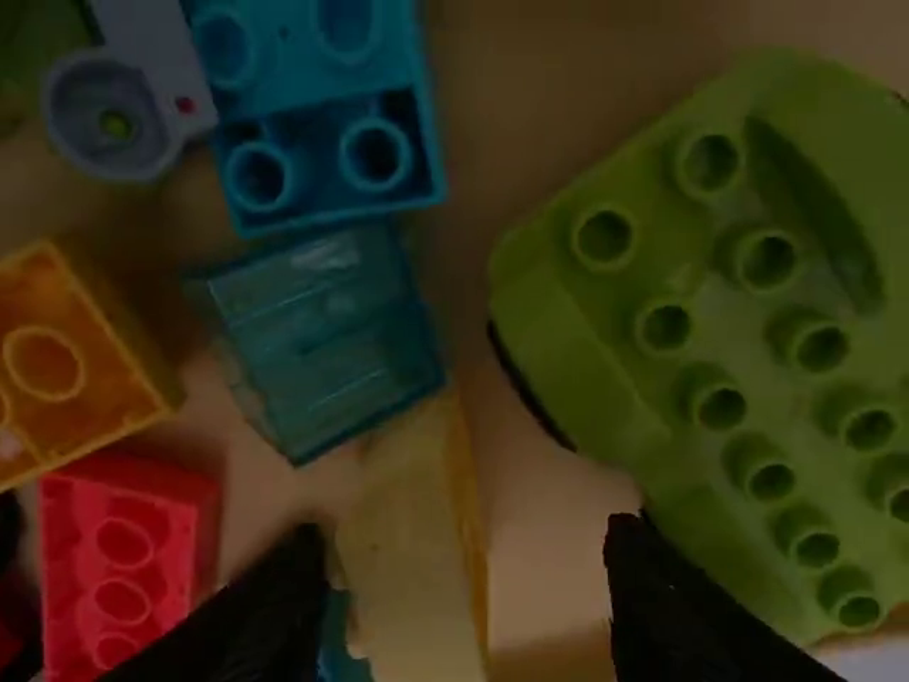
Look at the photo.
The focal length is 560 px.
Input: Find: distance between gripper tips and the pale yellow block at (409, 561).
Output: 1.4 centimetres
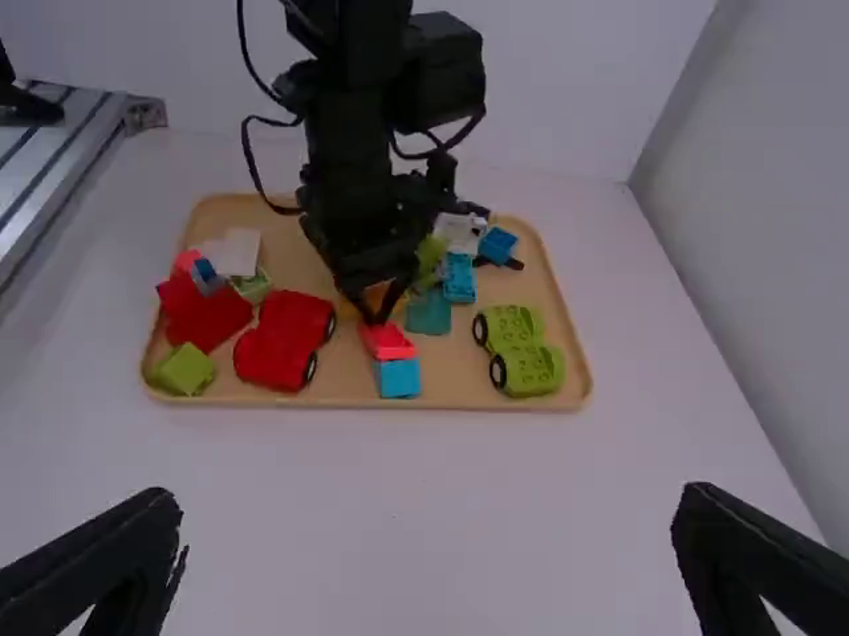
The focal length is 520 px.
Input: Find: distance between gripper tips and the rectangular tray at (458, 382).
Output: 35.8 centimetres
